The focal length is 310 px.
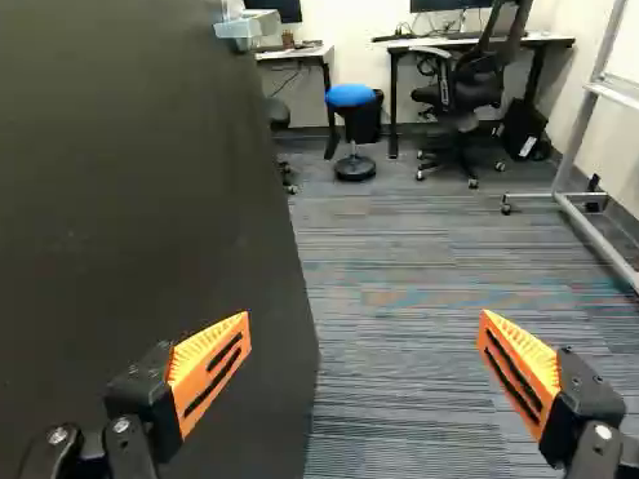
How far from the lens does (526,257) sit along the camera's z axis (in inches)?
53.50

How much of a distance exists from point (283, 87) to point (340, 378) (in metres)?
2.681

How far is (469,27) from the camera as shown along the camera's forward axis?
221.7 centimetres

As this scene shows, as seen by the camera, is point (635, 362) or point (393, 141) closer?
point (635, 362)

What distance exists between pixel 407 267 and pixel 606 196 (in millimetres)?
1222

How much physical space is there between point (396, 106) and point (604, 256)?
1.894 m

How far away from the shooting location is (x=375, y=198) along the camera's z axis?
6.566ft

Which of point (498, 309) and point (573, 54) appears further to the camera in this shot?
point (573, 54)

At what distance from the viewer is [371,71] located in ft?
8.749

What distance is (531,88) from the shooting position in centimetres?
230.7

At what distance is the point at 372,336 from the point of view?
3.780 ft

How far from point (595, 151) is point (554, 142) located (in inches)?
19.12

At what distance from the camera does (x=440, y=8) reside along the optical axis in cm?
209.2

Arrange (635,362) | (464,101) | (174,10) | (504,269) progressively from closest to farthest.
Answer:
(174,10) → (635,362) → (504,269) → (464,101)

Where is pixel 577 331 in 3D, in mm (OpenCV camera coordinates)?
(960, 341, 1017)

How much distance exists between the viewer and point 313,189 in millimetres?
2209

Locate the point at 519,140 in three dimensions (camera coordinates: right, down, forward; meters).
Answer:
(1.525, -0.765, 2.191)

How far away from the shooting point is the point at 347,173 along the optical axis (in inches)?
86.43

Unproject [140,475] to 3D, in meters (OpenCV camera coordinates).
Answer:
(-0.053, 0.071, 0.094)

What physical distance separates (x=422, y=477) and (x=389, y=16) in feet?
9.449

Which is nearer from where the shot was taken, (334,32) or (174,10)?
(174,10)

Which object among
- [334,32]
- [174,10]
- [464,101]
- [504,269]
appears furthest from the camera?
[334,32]

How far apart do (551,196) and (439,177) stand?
732 millimetres
